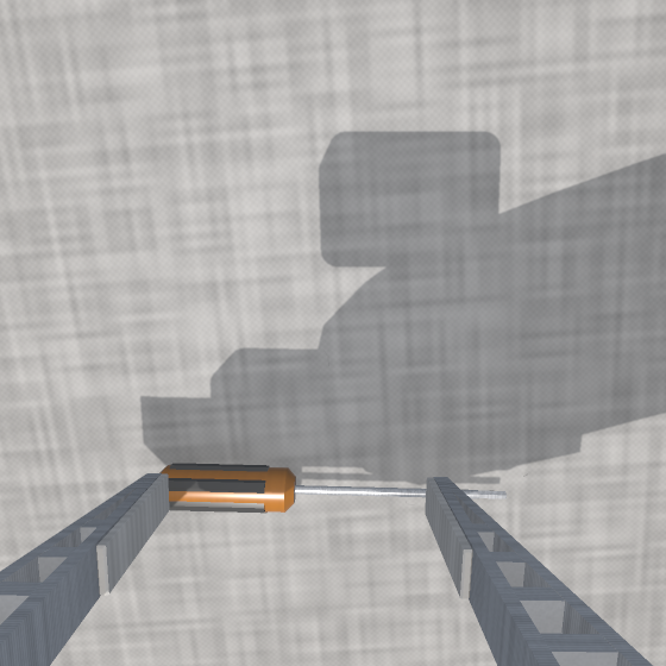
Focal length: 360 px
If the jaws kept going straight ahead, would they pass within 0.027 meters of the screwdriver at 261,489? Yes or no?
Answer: Yes
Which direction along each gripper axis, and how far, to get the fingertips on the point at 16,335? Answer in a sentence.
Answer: The gripper-frame move from the fingertips to the point at 16,335 is 0.11 meters left, 0.05 meters up and 0.02 meters forward.
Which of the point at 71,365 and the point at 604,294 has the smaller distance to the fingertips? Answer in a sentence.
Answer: If you compare the point at 71,365 and the point at 604,294, the one nearest the gripper jaws is the point at 71,365.
